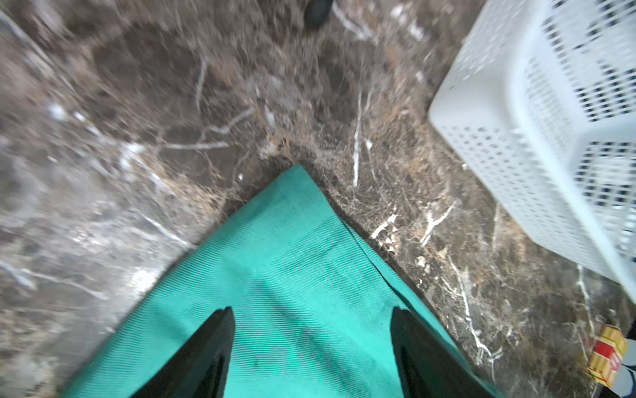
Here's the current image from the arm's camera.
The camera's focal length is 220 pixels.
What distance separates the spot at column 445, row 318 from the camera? 28.1 cm
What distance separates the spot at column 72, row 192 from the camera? 14.4 cm
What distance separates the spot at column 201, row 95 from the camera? 16.5 cm
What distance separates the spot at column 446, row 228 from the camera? 26.9 cm
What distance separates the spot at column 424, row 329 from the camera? 8.0 cm
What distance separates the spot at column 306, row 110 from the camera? 19.5 cm
